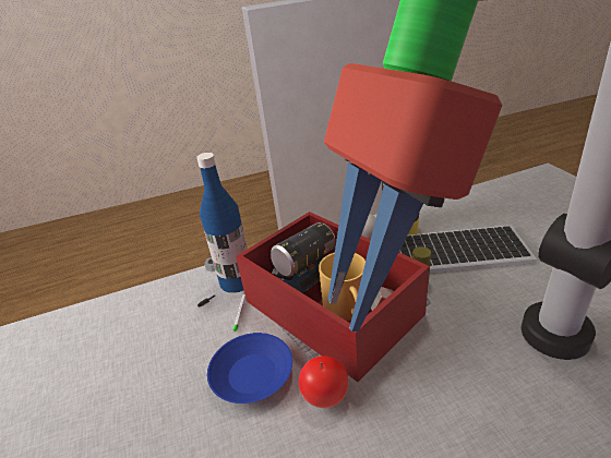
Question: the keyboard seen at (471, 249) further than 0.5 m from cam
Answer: yes

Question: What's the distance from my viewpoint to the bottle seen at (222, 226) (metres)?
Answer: 0.839 m

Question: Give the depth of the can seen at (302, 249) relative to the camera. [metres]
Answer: 0.821 m

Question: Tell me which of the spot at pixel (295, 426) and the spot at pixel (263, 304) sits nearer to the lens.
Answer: the spot at pixel (295, 426)

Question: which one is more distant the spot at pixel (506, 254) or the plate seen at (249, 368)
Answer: the spot at pixel (506, 254)

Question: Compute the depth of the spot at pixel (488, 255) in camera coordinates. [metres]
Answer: 0.923 m

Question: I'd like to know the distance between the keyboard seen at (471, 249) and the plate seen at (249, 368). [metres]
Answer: 0.538 m

